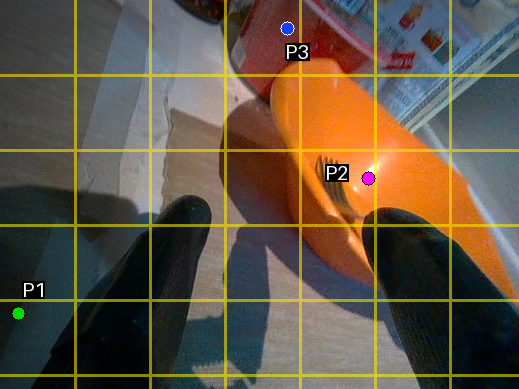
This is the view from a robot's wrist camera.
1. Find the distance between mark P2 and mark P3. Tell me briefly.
I get 12.4 cm.
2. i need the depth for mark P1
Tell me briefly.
9.5 cm.
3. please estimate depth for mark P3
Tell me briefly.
Roughly 23.4 cm from the viewpoint.
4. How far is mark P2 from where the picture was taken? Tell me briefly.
About 24.6 cm.
